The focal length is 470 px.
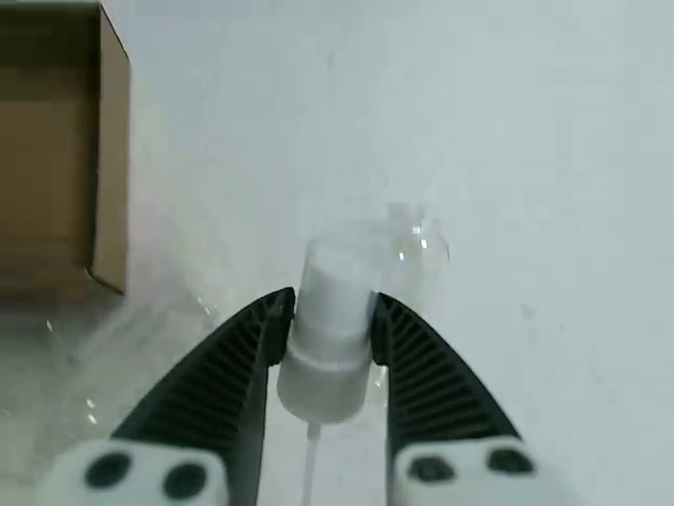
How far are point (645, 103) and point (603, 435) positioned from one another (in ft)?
0.86

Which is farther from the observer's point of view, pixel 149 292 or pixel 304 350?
pixel 149 292

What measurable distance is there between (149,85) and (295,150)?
0.384ft

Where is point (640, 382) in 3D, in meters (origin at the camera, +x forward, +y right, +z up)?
(0.313, 0.192, -0.085)

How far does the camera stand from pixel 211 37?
1.202 ft

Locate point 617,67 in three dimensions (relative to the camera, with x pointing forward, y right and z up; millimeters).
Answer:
(394, 224, 153)

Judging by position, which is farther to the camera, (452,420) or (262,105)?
(262,105)

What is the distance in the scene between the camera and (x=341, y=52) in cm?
37.3

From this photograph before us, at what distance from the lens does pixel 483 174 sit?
13.76 inches

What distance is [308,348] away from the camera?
0.13 m

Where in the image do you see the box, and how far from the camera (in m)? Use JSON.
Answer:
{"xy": [63, 158], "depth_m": 0.322}

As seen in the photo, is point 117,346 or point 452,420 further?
point 117,346

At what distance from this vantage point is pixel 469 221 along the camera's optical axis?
0.34 metres

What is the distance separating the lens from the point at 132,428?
83 millimetres

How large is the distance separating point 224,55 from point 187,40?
30 millimetres

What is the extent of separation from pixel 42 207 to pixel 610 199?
15.61 inches

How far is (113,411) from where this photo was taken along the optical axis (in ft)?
0.91

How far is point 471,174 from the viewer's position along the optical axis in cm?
34.9
